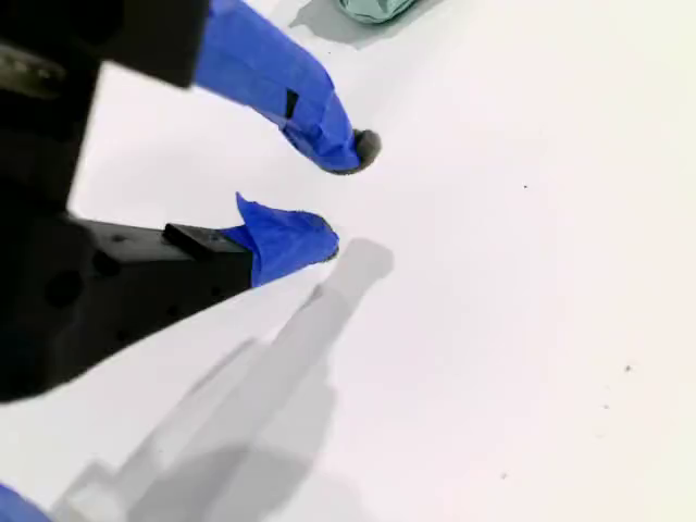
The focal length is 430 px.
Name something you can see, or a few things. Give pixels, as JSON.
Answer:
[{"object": "tshirt", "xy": [375, 10]}]

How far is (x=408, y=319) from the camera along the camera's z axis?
0.435 ft

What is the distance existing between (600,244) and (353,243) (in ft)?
0.248

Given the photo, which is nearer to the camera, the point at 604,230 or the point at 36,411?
the point at 604,230

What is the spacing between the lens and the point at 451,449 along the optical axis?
0.116 m

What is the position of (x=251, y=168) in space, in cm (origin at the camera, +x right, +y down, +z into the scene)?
(-4.2, -4.2, 18.0)

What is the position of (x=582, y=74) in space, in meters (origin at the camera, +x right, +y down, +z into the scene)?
(0.079, -0.066, 0.145)

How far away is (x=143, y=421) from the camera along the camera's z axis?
15.4 centimetres

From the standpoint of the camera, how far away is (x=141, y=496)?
5.63 inches

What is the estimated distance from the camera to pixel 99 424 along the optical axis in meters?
0.160

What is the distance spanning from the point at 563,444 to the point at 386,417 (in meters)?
0.047

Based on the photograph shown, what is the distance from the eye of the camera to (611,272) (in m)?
0.117

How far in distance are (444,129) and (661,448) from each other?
11.5 centimetres

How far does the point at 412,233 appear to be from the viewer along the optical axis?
0.143 meters

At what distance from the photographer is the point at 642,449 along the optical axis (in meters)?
0.100

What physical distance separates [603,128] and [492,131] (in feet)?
0.111
